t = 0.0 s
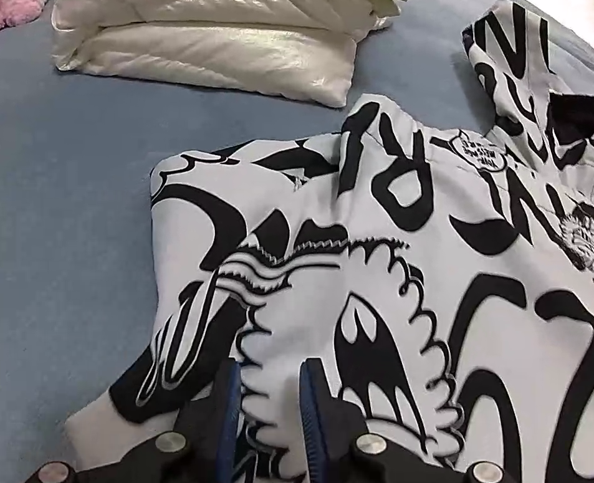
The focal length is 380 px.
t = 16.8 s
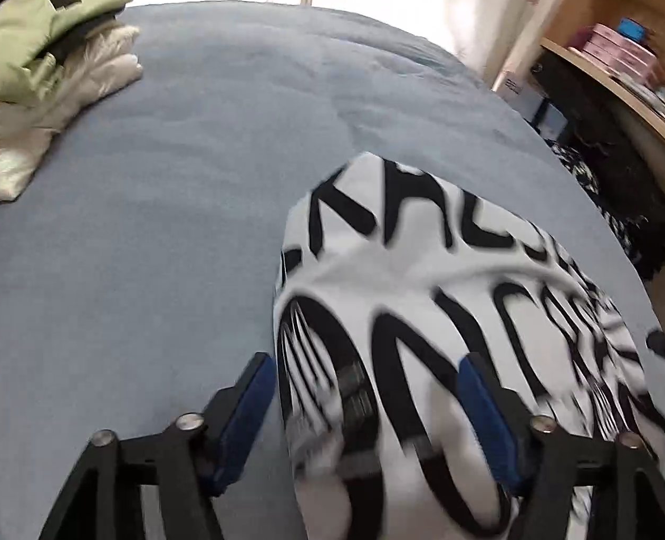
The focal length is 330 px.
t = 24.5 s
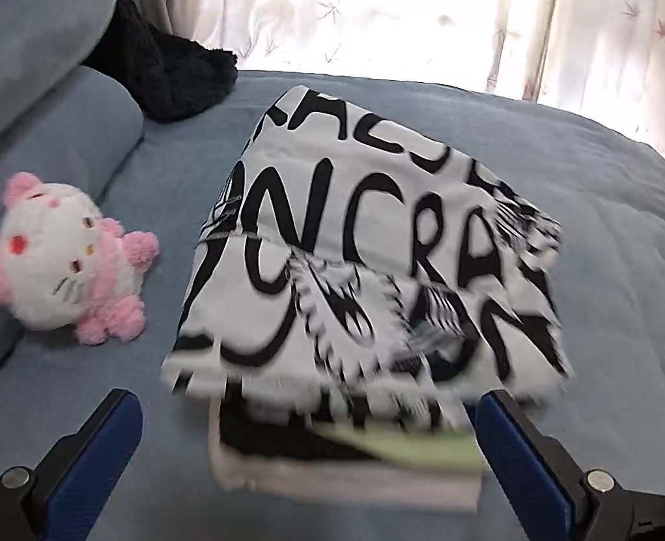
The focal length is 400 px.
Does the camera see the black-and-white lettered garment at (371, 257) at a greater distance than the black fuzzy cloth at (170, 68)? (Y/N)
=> N
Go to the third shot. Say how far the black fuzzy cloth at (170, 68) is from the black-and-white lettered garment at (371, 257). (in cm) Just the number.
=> 77.3
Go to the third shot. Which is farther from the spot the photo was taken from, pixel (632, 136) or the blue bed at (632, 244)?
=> pixel (632, 136)
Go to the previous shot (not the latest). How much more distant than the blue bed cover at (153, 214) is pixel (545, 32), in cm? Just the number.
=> 58.6
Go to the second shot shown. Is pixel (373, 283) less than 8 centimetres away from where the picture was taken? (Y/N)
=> N
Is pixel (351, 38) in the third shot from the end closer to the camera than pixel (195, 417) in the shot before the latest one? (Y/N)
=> N
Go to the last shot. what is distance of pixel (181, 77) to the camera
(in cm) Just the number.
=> 78.6
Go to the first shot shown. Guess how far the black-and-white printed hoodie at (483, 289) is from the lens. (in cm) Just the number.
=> 17.8
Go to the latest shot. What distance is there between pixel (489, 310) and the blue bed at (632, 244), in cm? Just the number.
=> 49.8
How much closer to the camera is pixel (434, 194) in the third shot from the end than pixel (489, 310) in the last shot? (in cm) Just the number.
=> 7.6
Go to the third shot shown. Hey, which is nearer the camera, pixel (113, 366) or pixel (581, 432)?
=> pixel (581, 432)
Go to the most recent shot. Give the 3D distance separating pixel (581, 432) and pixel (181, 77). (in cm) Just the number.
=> 95.5
